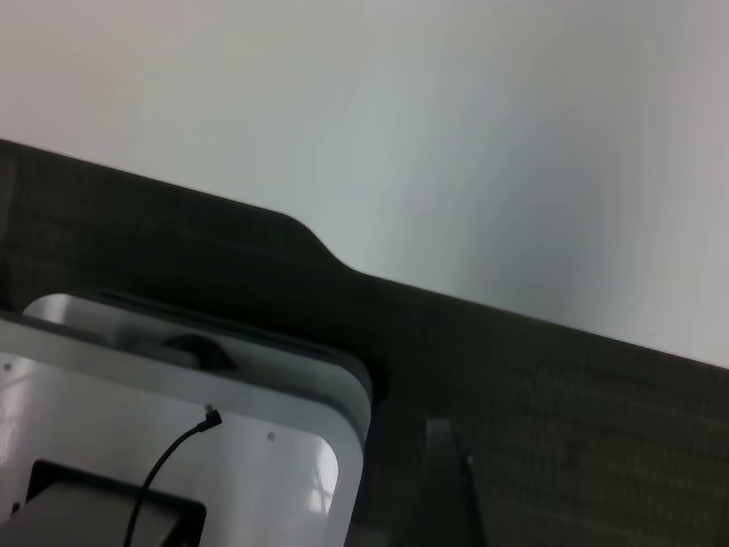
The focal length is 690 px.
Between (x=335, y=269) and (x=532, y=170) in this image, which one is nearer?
(x=532, y=170)

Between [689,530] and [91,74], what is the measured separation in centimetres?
139.5

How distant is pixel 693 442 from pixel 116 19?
1297mm

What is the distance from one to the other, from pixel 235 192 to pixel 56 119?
0.126 meters

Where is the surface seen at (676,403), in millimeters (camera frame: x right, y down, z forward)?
(608, 238, 1338)

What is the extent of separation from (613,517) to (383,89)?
4.011 feet

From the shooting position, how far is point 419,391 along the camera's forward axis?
1.380 meters

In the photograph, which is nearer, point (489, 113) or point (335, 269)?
point (489, 113)

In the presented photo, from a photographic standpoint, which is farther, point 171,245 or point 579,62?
point 171,245

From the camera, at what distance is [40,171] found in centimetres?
137.7

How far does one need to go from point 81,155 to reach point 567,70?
316mm

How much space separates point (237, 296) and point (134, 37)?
963 mm

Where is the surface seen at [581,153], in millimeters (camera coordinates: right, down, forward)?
(140, -79, 438)

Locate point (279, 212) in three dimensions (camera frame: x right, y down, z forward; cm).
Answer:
(-5.2, -4.4, 45.8)

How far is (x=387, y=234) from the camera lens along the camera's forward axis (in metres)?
0.454

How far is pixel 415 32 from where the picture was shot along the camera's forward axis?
17.06 inches

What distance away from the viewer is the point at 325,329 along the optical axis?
1.379 meters

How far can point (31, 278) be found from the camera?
55.78 inches

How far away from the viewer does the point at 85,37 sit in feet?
1.467

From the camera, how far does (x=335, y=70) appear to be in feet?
1.445

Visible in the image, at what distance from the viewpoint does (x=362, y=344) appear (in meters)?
1.376
